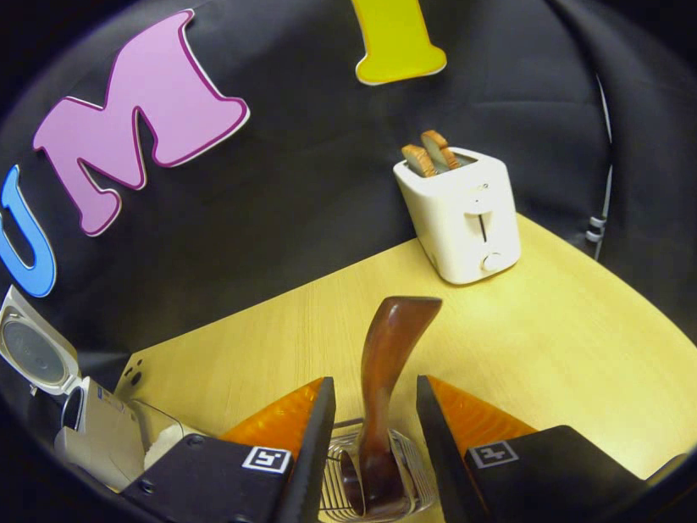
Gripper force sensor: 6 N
At what distance from the camera does the surface at (303, 191) appear (cm)?
38.7
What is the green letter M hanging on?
The M is pink-purple, on a black backdrop.
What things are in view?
Toaster with bread, wooden utensil, wire basket, open white appliance, letters, table, gripper fingers.
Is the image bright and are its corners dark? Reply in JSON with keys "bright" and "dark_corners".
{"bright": true, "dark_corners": true}
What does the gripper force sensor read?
6 N
What's the depth to the toaster at pixel (461, 212) (cm)?
26.3
